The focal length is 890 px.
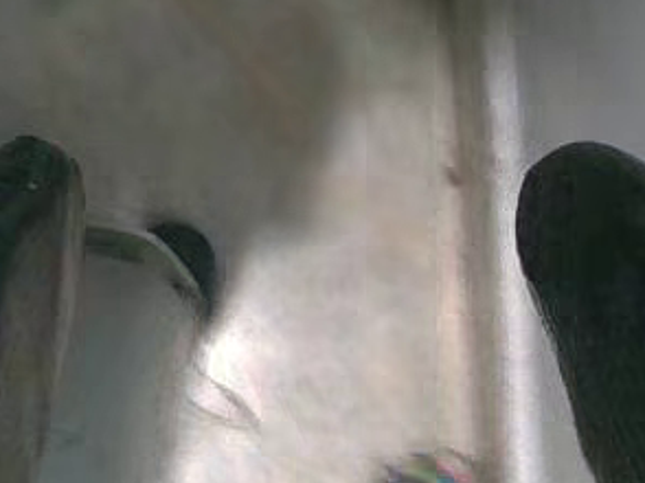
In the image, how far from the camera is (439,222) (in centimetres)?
67.9

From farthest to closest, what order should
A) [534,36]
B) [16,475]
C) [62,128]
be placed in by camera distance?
1. [62,128]
2. [534,36]
3. [16,475]

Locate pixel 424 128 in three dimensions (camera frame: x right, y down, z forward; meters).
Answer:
(0.074, -0.084, 0.666)

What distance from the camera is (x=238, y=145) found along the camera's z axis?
649 millimetres

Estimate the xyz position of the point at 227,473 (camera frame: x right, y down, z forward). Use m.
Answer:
(-0.072, 0.169, 0.682)

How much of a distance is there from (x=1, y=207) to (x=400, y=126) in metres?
0.60

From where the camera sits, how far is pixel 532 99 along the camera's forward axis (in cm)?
54.1

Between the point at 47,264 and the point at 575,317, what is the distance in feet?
0.17

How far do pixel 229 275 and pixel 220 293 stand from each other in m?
0.01

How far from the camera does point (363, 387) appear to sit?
0.69 meters

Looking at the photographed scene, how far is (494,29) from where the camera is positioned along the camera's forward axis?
553 mm

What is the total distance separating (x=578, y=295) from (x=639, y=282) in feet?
0.04

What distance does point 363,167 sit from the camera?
26.15 inches

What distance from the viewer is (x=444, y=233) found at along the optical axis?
2.232 ft

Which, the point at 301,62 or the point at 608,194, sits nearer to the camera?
the point at 608,194

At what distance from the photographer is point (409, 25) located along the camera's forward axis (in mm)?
653

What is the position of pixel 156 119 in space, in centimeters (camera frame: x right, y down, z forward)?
(-12.1, -8.8, 63.7)

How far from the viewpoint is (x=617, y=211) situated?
0.286ft

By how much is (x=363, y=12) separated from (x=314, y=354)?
0.25 meters

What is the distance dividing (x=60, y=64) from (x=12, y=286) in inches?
23.14

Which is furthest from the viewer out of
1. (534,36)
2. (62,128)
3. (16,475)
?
(62,128)

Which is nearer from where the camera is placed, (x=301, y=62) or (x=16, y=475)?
(x=16, y=475)

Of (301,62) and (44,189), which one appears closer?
(44,189)
